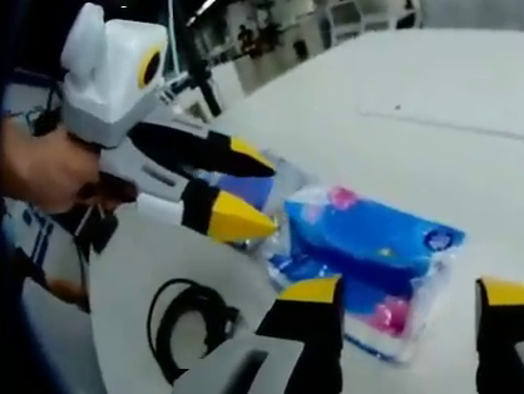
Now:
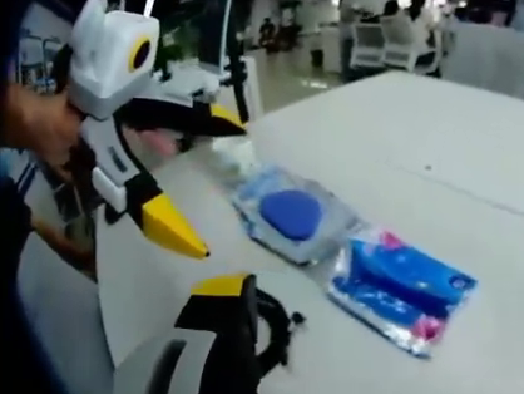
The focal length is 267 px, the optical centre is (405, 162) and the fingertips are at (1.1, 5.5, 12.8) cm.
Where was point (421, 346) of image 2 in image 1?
[388, 346]
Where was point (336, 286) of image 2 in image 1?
[276, 268]
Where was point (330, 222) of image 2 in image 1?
[279, 191]
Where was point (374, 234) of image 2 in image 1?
[319, 191]
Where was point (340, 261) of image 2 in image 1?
[278, 235]
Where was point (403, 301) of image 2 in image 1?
[357, 280]
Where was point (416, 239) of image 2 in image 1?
[383, 190]
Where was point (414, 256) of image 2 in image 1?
[375, 213]
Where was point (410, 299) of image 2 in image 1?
[366, 275]
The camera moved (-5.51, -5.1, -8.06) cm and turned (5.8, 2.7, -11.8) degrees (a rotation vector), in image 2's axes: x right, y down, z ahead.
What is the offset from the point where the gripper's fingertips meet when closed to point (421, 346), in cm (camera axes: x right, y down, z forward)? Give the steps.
In image 1: (388, 346)
Lens distortion: too large to triangulate
Estimated depth: about 20.2 cm
Right of the camera: about 1.5 cm
Down from the camera: about 17.0 cm
Offset = (right, down, depth) - fingertips = (1.5, 17.0, 20.2) - (1.1, 5.5, 12.8) = (0.4, 11.5, 7.4) cm
If I closed now, would that point be between the fingertips? no
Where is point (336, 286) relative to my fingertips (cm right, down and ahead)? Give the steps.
In image 1: (276, 268)
Lens distortion: too large to triangulate
Estimated depth: about 24.9 cm
Right of the camera: about -7.2 cm
Down from the camera: about 12.9 cm
Offset = (right, down, depth) - fingertips = (-7.2, 12.9, 24.9) - (1.1, 5.5, 12.8) = (-8.3, 7.4, 12.1) cm
If I closed now, would that point be between the fingertips? no
